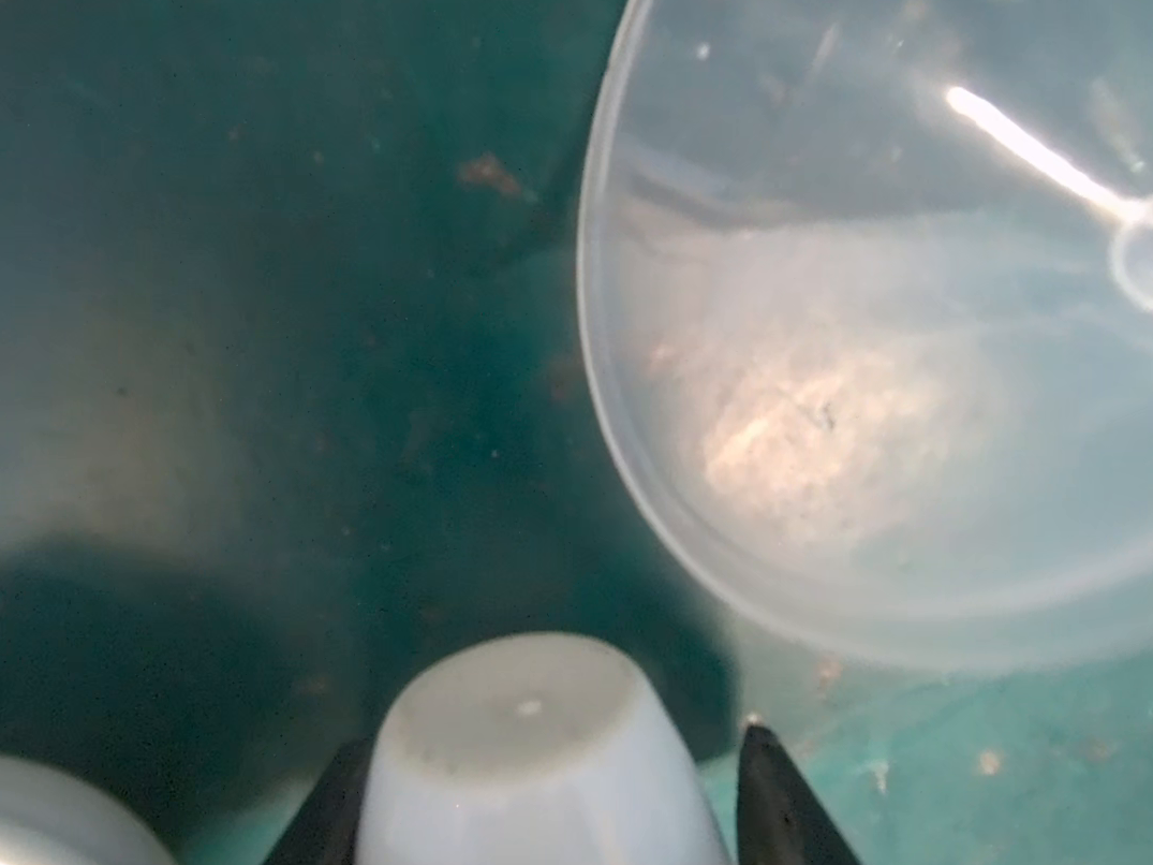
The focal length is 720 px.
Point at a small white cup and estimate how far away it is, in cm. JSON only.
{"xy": [482, 798], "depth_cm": 7.3}
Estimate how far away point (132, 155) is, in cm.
7.1
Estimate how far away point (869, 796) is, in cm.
10.4
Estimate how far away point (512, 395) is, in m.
0.082
